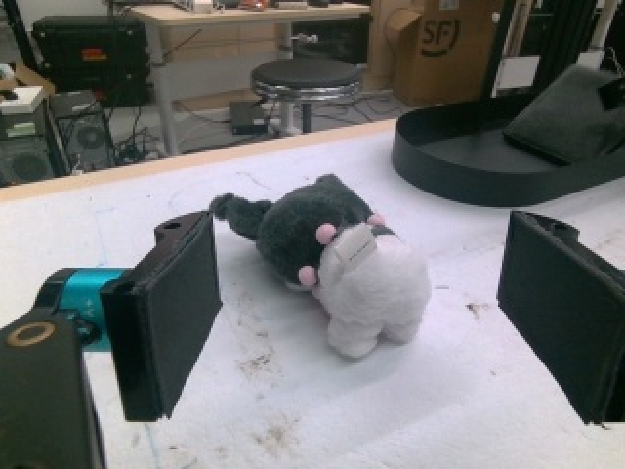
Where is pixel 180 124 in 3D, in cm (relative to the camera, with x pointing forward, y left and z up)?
(228.7, 70.5, 59.2)

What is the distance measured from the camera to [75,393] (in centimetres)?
5.2

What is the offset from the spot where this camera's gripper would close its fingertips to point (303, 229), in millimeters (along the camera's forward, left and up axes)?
(99, 17, 10)

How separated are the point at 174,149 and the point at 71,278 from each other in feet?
5.967

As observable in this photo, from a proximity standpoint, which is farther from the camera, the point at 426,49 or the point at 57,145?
the point at 426,49

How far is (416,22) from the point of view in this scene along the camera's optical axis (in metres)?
2.441

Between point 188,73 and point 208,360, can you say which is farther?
point 188,73

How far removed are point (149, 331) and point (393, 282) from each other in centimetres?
12.8

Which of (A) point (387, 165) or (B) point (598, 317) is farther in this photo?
(A) point (387, 165)

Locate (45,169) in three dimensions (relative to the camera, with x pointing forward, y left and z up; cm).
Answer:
(126.3, 78.6, 19.3)

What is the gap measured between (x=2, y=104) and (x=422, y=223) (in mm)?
1483

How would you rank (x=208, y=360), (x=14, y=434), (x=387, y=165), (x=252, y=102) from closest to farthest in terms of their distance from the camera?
(x=14, y=434) < (x=208, y=360) < (x=387, y=165) < (x=252, y=102)

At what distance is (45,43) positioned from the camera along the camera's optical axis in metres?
2.234

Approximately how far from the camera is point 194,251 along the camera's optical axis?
3.57 inches

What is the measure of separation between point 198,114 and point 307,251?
7.921ft

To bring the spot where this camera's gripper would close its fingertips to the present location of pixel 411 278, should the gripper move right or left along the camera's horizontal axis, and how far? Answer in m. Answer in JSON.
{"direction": "right", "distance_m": 0.032}

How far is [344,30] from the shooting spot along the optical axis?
2.615m

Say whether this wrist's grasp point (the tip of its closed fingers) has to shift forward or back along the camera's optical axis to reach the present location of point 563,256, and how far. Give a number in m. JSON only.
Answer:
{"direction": "back", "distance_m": 0.031}

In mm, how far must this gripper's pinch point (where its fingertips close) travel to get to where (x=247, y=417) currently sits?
103

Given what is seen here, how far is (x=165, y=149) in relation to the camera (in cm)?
181.6

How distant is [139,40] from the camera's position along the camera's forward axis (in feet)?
7.599

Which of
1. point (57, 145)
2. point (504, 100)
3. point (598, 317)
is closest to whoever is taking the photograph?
point (598, 317)

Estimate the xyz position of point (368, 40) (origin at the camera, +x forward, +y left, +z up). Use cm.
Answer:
(268.6, -35.6, 123.9)

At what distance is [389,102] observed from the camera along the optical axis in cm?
270.3

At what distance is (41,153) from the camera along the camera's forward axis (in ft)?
4.053

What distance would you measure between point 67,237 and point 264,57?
178.6 centimetres

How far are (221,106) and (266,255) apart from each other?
242.0 centimetres
